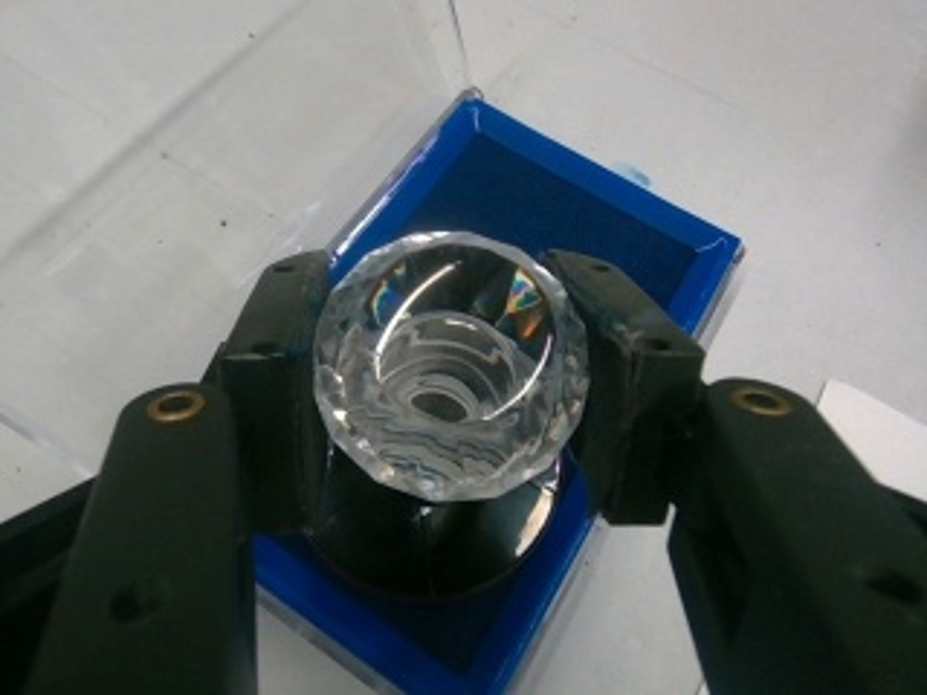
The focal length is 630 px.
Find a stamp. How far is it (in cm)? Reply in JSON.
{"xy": [450, 372], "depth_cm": 9.9}
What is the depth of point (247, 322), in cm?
8.8
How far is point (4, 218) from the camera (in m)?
0.169
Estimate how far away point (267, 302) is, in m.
0.094
